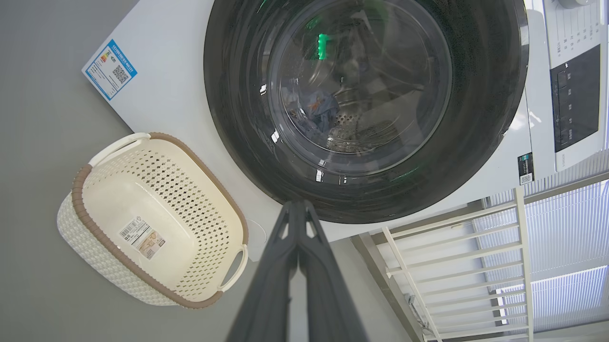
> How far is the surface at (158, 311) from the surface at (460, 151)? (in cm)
approx 58.4 centimetres
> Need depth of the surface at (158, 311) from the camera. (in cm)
Around 41.3 centimetres.
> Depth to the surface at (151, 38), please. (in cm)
37.5 centimetres.
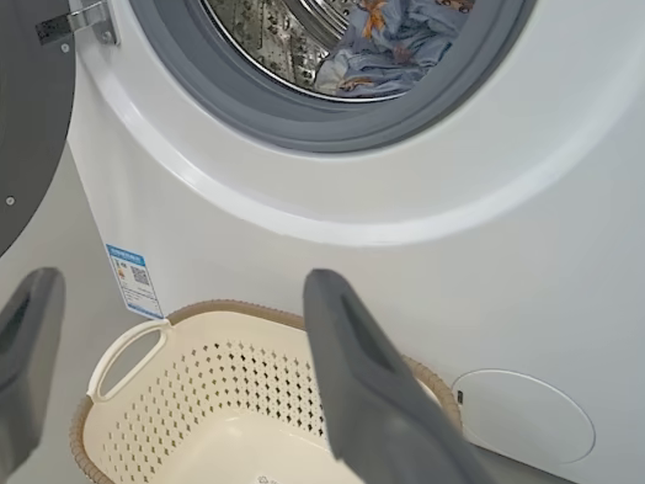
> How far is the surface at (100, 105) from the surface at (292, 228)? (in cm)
approx 21.8 centimetres
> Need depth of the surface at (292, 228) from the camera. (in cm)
Around 53.2 centimetres.
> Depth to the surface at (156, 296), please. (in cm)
70.0 centimetres.
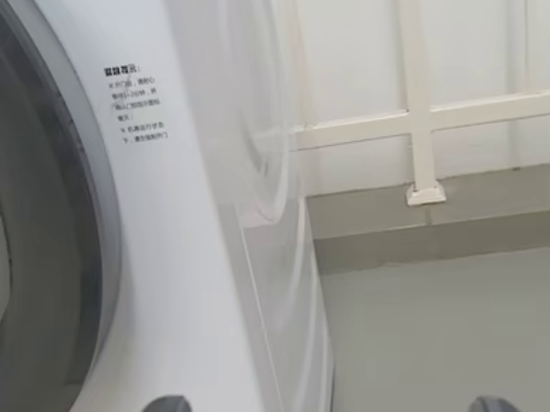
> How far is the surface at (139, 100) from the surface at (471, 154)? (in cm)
approx 98.5 centimetres
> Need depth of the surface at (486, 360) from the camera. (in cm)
Around 89.0 centimetres.
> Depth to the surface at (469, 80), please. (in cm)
121.6 centimetres.
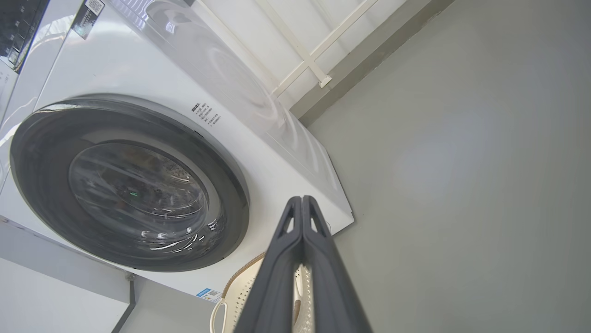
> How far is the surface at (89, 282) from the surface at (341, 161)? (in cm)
approx 167.4 centimetres
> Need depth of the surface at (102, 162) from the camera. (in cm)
Around 44.4 centimetres.
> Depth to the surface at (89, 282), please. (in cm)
132.1 centimetres.
